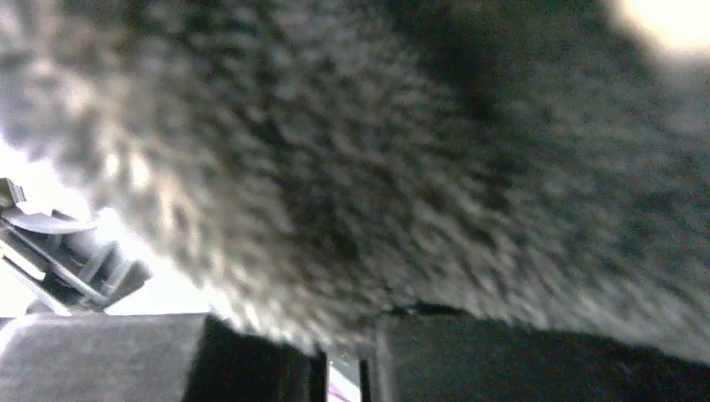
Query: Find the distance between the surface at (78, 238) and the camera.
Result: 27.7 centimetres
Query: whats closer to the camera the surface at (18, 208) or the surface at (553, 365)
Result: the surface at (553, 365)
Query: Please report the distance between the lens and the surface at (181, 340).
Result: 3.2 centimetres
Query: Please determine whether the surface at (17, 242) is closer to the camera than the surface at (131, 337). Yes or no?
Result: no
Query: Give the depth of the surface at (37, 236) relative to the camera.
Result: 27.6 centimetres
